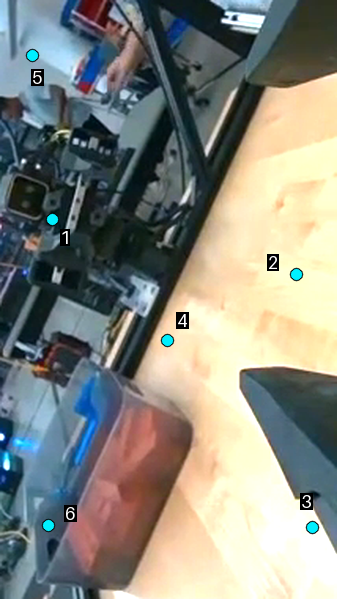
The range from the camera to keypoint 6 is 0.611 m.
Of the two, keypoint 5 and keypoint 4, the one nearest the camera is keypoint 4.
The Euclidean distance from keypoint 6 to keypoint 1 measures 0.355 m.
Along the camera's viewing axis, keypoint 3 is 0.326 m out.
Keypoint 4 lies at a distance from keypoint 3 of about 0.387 m.
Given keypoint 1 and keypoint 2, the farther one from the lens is keypoint 1.
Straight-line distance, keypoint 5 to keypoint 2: 5.251 m.
